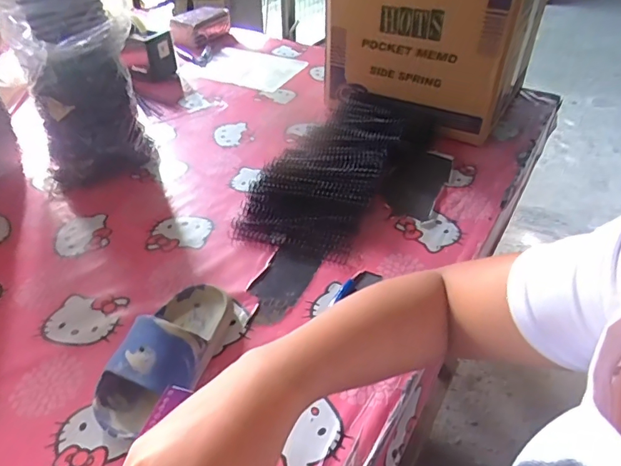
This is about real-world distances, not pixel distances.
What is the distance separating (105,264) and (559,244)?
50.1cm

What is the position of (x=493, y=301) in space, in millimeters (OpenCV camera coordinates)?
(129, 48, 335)

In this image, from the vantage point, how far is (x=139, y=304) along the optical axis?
1.757 ft

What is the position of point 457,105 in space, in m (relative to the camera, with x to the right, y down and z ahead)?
(0.267, -0.232, 0.862)

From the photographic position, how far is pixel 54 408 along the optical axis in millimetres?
441

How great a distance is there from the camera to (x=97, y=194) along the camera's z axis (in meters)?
0.675

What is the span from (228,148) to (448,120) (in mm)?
375

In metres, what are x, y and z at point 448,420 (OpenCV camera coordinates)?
(0.402, 0.546, 1.385)

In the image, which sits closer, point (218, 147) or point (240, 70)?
point (218, 147)

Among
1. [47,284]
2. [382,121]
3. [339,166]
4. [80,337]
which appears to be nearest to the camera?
[80,337]

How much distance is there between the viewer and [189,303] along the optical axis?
51.6 centimetres

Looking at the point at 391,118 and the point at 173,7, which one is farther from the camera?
the point at 173,7

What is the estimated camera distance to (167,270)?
1.904ft

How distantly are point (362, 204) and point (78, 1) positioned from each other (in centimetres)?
48.0

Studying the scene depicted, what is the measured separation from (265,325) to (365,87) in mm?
504

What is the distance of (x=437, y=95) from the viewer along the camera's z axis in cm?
83.1

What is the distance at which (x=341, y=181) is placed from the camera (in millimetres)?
649

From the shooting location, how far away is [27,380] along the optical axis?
463 mm

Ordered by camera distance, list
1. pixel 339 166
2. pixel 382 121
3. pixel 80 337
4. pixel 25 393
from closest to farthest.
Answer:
pixel 25 393, pixel 80 337, pixel 339 166, pixel 382 121

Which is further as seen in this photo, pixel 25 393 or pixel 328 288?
pixel 328 288

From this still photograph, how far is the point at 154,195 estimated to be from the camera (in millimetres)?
697

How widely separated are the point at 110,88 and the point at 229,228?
24.7 centimetres

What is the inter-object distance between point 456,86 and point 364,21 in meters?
0.193
